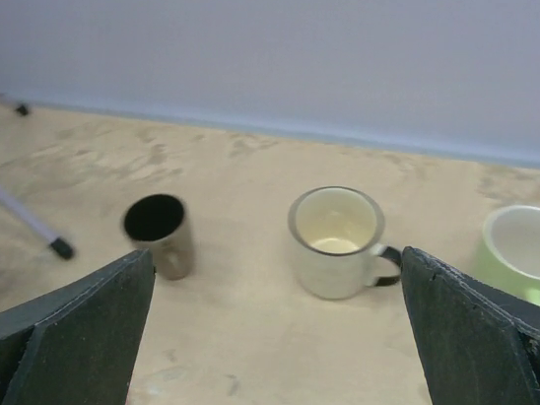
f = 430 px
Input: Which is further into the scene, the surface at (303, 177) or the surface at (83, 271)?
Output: surface at (303, 177)
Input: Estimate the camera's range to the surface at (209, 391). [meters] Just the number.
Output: 0.397
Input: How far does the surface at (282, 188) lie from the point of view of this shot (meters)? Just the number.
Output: 0.573
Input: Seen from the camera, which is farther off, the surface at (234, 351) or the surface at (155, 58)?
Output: surface at (155, 58)
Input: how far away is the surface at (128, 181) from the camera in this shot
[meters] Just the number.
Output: 0.607
